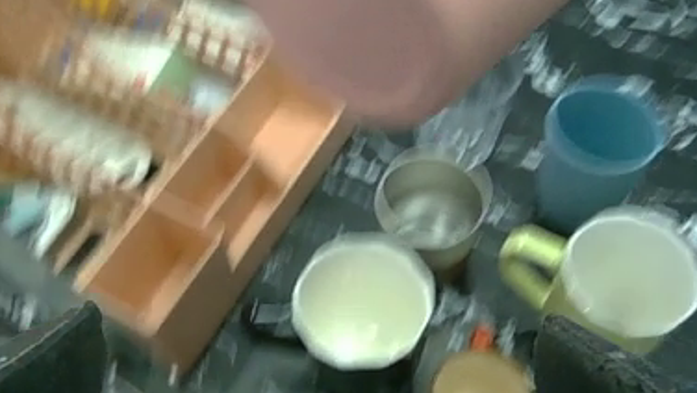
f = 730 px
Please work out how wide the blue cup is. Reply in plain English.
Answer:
The blue cup has a width of 3.0 inches.
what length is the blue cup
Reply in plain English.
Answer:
Physically, the blue cup is about 4.3 inches in length.
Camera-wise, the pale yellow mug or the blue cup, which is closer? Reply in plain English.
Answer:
Depth-wise, of the pale yellow mug and the blue cup, the nearer is the pale yellow mug.
